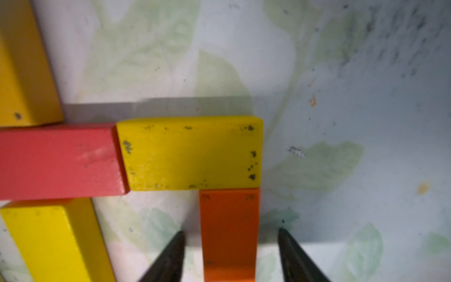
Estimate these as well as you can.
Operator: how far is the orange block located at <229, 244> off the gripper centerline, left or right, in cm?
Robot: left: 0.3
